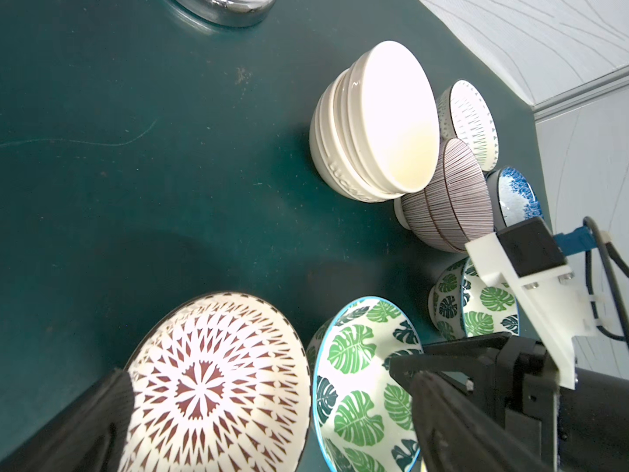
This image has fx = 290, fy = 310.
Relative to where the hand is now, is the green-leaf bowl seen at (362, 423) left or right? From what I can see, right.
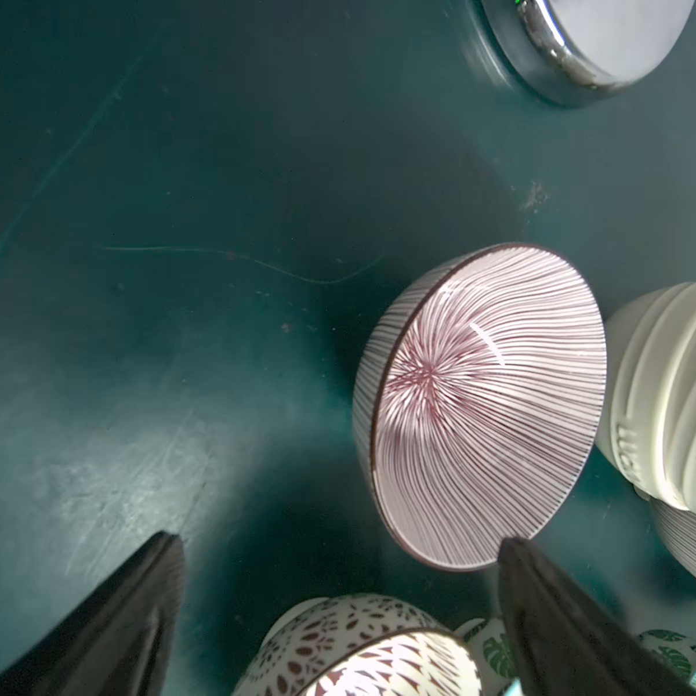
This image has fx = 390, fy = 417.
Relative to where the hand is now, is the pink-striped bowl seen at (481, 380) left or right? From what I can see, right.
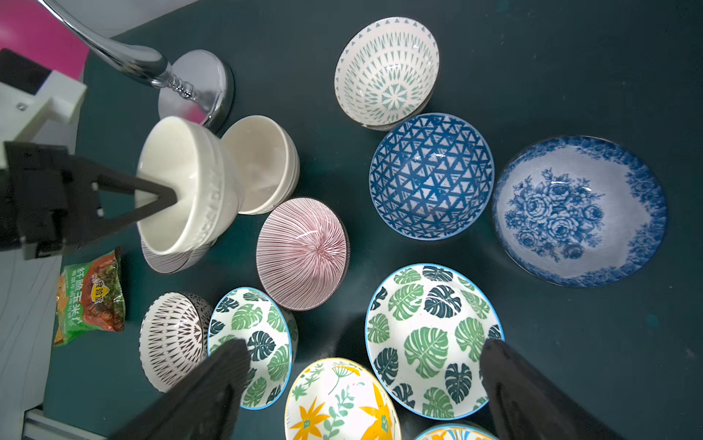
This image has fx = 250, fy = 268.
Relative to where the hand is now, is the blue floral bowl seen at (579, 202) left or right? From what I can see, right.
